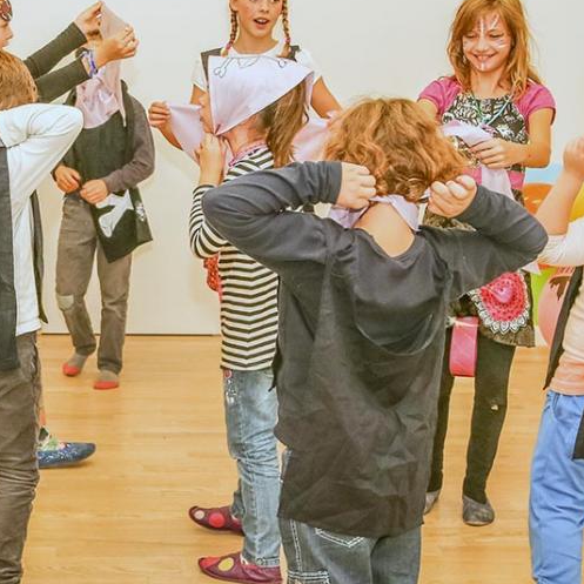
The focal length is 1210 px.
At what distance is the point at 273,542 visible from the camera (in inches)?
122

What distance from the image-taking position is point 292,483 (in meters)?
2.08

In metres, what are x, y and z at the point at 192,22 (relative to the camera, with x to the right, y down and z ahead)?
(-0.45, -1.20, 5.39)

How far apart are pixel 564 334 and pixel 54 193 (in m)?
3.25

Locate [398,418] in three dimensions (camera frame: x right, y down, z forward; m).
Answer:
(0.18, 0.22, 2.08)

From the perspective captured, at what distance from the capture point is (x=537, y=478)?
108 inches

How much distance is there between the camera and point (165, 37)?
5.40 m

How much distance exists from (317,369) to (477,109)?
155cm

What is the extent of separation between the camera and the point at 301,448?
207 centimetres

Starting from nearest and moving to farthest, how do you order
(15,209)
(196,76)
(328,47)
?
(15,209), (196,76), (328,47)

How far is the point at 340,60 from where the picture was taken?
5572 mm

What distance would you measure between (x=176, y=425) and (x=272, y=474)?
1385mm

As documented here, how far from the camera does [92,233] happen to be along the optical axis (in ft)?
15.8

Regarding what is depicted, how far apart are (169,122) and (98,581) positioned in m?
1.17

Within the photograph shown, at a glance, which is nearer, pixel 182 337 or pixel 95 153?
pixel 95 153

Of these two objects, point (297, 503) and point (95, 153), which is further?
point (95, 153)

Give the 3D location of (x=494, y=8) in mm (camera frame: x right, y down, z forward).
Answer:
(557, -780, 3296)

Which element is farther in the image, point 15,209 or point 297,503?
point 15,209

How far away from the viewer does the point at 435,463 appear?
357 cm

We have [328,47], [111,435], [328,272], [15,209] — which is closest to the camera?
[328,272]

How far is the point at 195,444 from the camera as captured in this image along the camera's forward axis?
4132 millimetres

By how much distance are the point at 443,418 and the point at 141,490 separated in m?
0.95

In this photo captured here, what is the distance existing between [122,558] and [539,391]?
228 centimetres
